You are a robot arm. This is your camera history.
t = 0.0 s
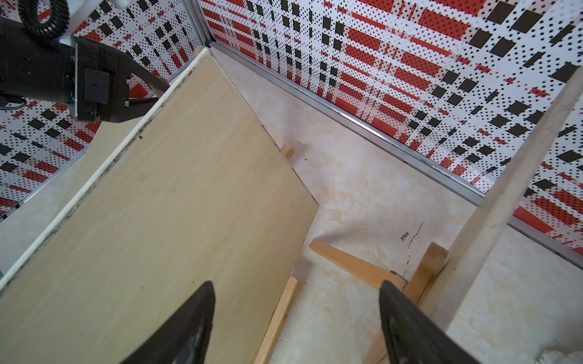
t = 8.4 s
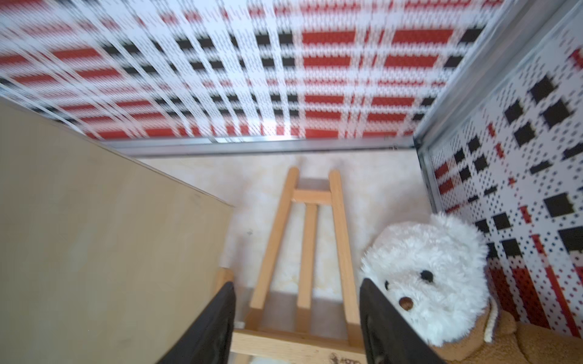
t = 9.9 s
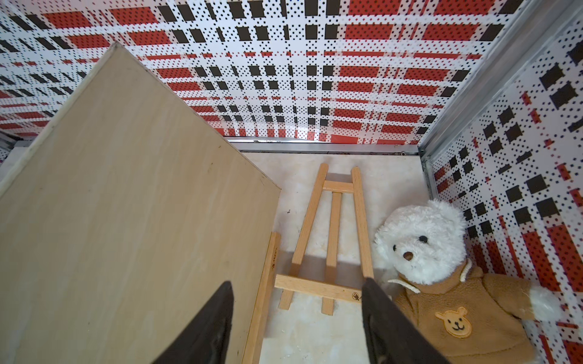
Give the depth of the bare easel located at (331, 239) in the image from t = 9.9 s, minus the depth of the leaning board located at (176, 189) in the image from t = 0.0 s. 23.0cm
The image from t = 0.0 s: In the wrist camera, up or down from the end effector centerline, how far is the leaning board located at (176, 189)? 0.2cm up
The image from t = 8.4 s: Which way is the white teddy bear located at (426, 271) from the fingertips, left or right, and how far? 14.3cm to the right
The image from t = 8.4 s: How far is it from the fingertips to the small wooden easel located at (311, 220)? approx. 23.7cm
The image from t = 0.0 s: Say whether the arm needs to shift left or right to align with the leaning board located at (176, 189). left
